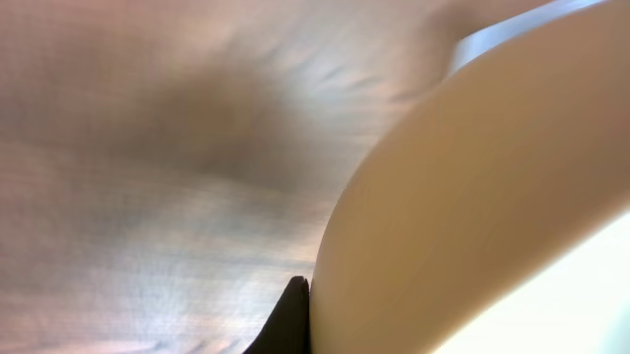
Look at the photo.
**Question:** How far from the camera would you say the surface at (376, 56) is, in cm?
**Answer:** It's 31.1 centimetres away.

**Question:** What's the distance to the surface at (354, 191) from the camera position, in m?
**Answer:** 0.073 metres.

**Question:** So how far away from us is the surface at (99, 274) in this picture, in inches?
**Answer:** Roughly 10.7 inches from the viewpoint.

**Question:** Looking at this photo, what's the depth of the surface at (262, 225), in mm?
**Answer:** Roughly 309 millimetres.

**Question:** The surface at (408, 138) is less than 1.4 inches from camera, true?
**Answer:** No

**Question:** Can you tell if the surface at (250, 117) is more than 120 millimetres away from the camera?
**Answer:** Yes

